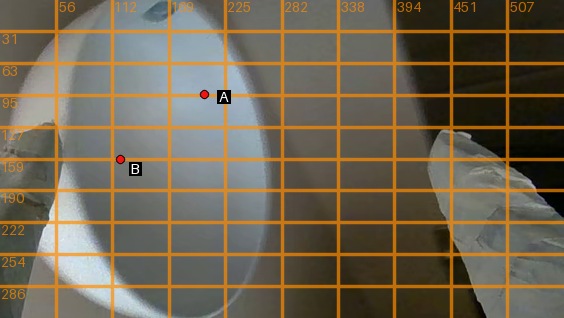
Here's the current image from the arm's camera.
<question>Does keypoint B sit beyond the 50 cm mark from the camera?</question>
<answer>No</answer>
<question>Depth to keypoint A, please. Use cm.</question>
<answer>~22.2 cm</answer>
